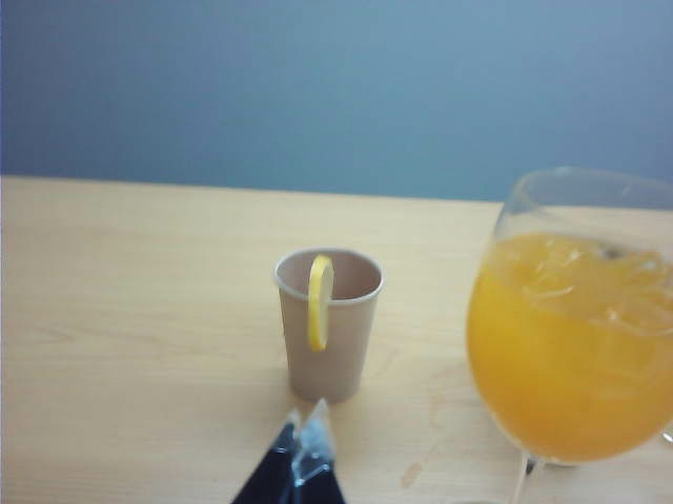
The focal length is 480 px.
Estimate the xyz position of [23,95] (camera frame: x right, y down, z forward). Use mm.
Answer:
(-450, -222, 668)

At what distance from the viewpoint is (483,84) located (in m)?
0.649

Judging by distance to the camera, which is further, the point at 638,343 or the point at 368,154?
the point at 368,154

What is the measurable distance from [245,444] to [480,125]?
1.783 ft

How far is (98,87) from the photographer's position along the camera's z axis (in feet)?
2.171

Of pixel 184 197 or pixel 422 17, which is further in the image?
pixel 184 197

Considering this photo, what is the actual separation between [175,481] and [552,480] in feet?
0.732

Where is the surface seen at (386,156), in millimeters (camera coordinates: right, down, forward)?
(60, -141, 699)

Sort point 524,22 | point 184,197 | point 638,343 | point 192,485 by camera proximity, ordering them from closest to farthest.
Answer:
point 638,343 → point 192,485 → point 524,22 → point 184,197

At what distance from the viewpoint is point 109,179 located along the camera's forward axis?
72.4 centimetres

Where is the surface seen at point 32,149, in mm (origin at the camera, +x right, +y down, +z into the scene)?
(-461, -153, 705)

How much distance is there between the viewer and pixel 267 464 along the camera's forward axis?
84 millimetres

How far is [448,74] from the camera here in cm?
64.4

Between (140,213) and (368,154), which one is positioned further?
(368,154)

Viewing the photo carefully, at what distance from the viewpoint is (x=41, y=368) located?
1.159ft

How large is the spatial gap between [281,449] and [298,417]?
0.806 feet

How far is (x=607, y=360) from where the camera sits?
0.460 ft

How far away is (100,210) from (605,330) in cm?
62.8

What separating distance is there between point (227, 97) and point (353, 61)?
18.1cm

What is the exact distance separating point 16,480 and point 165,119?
525mm

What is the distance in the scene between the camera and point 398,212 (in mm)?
670

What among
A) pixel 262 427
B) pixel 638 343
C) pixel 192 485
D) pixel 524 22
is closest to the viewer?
pixel 638 343

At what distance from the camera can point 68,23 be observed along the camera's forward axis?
0.624 m
